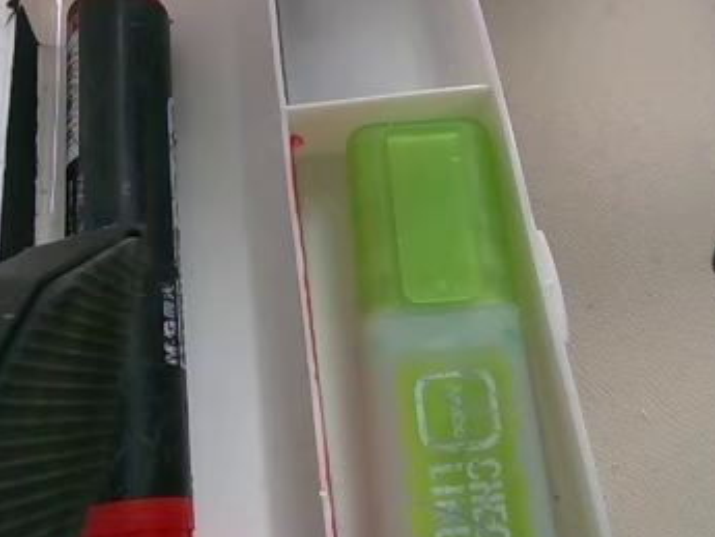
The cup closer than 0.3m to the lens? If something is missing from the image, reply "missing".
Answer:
missing
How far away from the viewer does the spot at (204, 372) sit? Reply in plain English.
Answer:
Depth: 0.148m.
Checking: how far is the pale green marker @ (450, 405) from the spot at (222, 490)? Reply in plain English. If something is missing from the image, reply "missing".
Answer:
Somewhere around 0.041m.
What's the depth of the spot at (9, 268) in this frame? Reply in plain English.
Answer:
Estimated at 0.082m.
